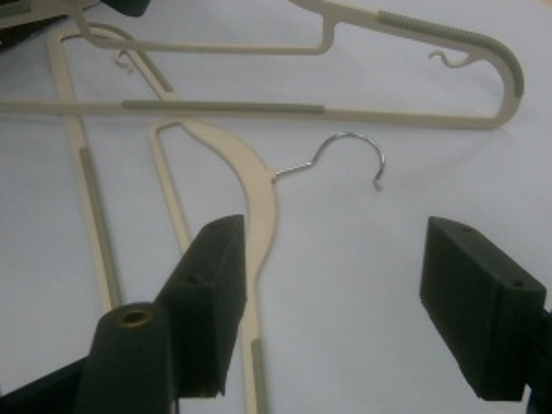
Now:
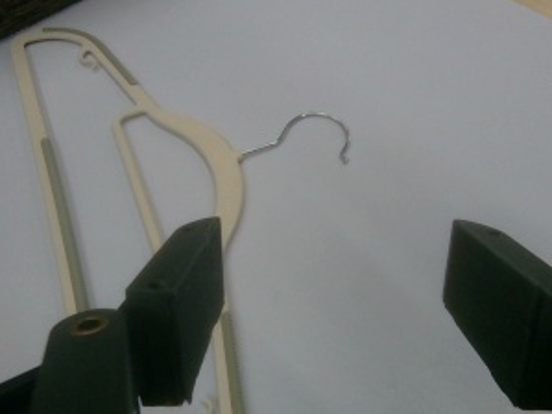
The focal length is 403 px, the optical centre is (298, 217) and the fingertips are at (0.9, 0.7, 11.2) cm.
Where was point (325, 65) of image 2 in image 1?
[363, 82]
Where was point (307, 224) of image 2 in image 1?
[337, 253]
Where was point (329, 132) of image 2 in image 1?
[364, 154]
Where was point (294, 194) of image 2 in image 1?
[326, 220]
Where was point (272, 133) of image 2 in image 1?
[307, 154]
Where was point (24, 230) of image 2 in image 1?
[63, 237]
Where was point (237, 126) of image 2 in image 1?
[272, 144]
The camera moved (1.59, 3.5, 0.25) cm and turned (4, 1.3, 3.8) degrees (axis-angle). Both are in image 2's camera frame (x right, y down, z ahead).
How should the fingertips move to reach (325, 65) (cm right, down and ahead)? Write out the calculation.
In image 1: (363, 82)
Lens distortion: small
Without the rotation = (363, 82) rotated by (-4, -1.3, -3.8) degrees = (344, 109)
Disparity in y = 109 - 65 = 44 px
Pixels from centre = 109 - 217 = -108 px
Depth = (focal length * move down - pixels from centre * move ahead) / disparity = (403 * 3.5 - (-108) * 0.25) / 44 = (1410.5 - (-27)) / 44 = 1437.5 / 44 = 32.7 cm
Right of the camera = (x - centre x) * depth / focal length = (325 - 298) * 32.7 / 403 = 2.2 cm
Down from the camera = (y - centre y) * depth / focal length = (65 - 217) * 32.7 / 403 = -12.3 cm
From the fingertips = (right, down, depth) - fingertips = (2.2, -12.3, 32.7) - (0.9, 0.7, 11.2) = (1.3, -13.0, 21.5) cm
Is that point where the fingertips would close? no
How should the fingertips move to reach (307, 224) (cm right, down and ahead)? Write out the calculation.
In image 1: (337, 253)
Lens distortion: small
Without the rotation = (337, 253) rotated by (-4, -1.3, -3.8) degrees = (331, 279)
Disparity in y = 279 - 224 = 55 px
Pixels from centre = 279 - 217 = 62 px
Depth = (focal length * move down - pixels from centre * move ahead) / disparity = (403 * 3.5 - 62 * 0.25) / 55 = (1410.5 - 15.5) / 55 = 1395 / 55 = 25.4 cm
Right of the camera = (x - centre x) * depth / focal length = (307 - 298) * 25.4 / 403 = 0.6 cm
Down from the camera = (y - centre y) * depth / focal length = (224 - 217) * 25.4 / 403 = 0.4 cm
From the fingertips = (right, down, depth) - fingertips = (0.6, 0.4, 25.4) - (0.9, 0.7, 11.2) = (-0.3, -0.3, 14.2) cm
Is that point where the fingertips would close? no
